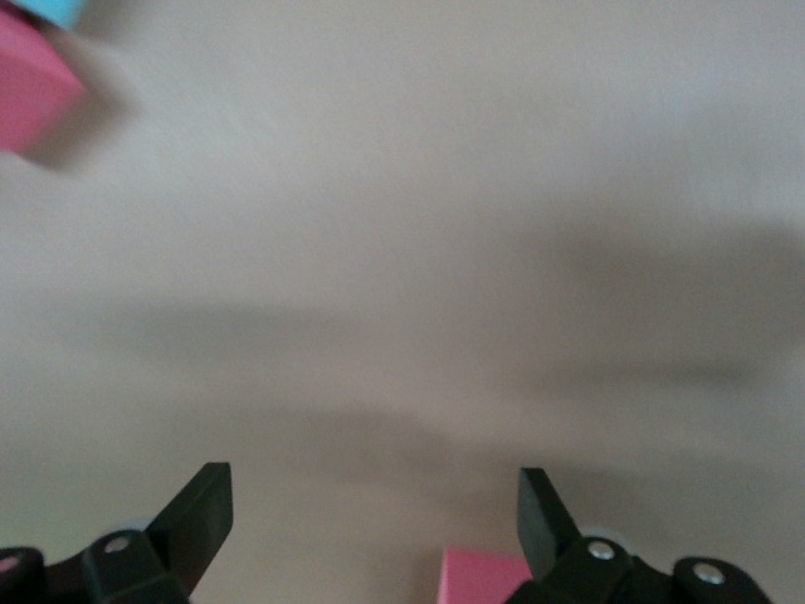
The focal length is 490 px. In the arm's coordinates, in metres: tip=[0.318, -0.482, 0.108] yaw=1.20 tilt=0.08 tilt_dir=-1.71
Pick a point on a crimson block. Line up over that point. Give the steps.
Crimson block: at (32, 88)
Going straight down, the gripper lands at: (405, 393)
Error right in the image ~ -0.194 m
Error up in the image ~ 0.171 m
Image right, in the arm's axes = (cos(yaw), sin(yaw)) = (cos(1.20), sin(1.20)) = (0.362, 0.932)
Image up, in the arm's axes = (-sin(yaw), cos(yaw)) = (-0.932, 0.362)
Move = error right * image right + error up * image up = -0.194 * (0.362, 0.932) + 0.171 * (-0.932, 0.362) = (-0.230, -0.119) m
Goal = tip + move = (0.318, -0.482) + (-0.230, -0.119) = (0.088, -0.601) m
Distance to move = sqrt((-0.230)**2 + (-0.119)**2) = 0.259 m
Lined up to begin with (within 0.02 m)? 0.259 >= 0.02, so no
